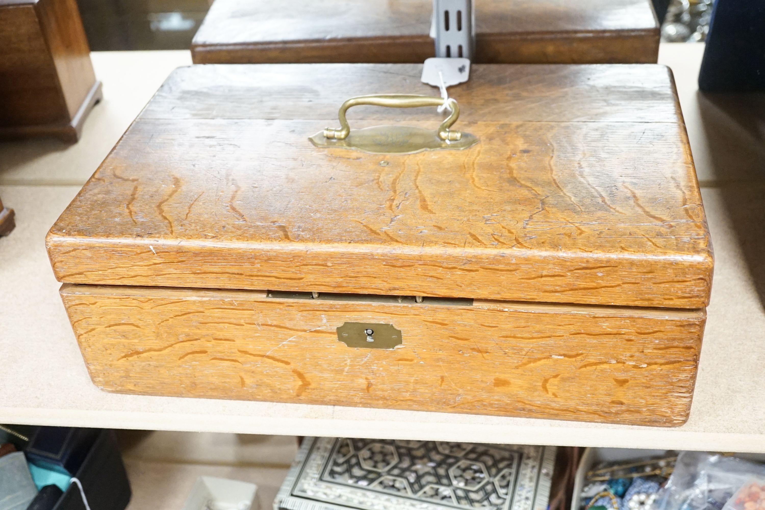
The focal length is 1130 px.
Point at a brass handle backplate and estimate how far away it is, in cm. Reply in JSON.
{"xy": [395, 132], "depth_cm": 88.4}
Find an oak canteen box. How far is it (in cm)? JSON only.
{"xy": [395, 243], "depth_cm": 75.9}
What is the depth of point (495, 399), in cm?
81.5
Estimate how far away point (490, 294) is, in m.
0.767
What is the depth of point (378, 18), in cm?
104.8
